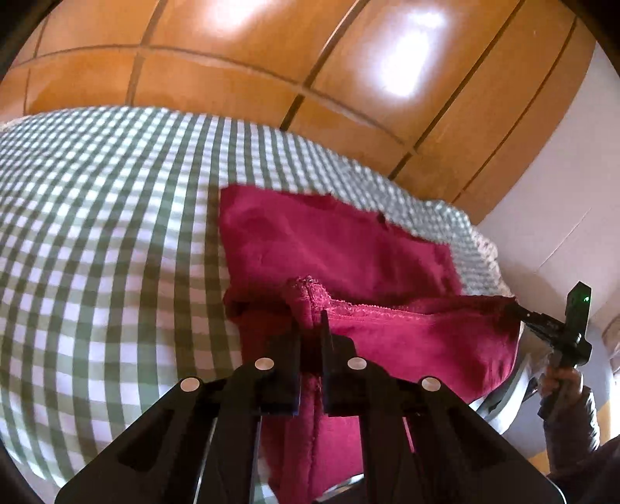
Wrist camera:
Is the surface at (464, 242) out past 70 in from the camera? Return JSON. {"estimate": false}
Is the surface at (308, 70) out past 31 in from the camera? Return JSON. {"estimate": false}
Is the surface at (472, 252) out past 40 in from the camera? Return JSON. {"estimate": false}
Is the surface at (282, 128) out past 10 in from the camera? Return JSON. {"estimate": true}
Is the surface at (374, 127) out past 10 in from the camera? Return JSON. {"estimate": true}
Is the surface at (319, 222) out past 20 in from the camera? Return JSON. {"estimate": false}
